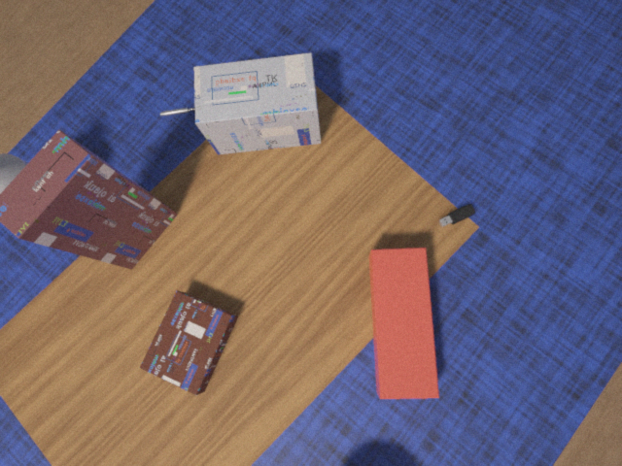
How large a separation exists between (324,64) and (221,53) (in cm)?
13.5

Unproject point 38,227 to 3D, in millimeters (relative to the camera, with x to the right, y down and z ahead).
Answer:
(-213, -4, 333)

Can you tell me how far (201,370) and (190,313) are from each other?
60 mm

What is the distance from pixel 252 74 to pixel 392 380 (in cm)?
34.2

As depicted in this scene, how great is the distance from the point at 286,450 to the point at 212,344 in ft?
0.444

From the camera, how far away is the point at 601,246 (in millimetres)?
467

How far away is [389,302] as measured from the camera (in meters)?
0.426

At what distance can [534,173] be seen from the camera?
490 mm

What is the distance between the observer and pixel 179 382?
439 millimetres

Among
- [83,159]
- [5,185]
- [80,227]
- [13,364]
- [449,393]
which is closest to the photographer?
[83,159]

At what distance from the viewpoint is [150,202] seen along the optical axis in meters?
0.442

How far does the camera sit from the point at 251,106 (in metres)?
0.440

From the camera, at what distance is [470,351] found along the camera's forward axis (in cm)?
45.2

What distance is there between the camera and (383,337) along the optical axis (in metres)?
0.420

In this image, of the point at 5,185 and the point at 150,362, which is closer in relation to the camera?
the point at 5,185

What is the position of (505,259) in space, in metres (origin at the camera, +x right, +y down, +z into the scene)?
(0.215, 0.030, 0.471)

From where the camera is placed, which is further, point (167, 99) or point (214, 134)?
point (167, 99)

